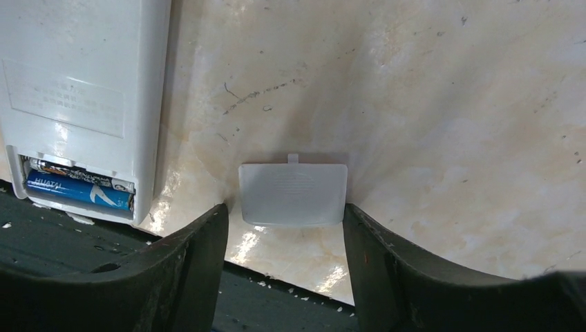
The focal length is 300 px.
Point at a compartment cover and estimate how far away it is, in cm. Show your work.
Location: (293, 194)
Edge pixels: (240, 190), (345, 190)
Size in the image = 345 − 240 = 105 px
True size ≈ 4.9 cm
Distance = focal length × true size / size in the image = 300 × 4.9 / 105 = 14.0 cm
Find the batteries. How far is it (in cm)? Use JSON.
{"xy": [79, 190], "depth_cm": 13.0}
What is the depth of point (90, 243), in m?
0.162
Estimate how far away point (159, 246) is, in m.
0.090
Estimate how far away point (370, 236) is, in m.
0.100
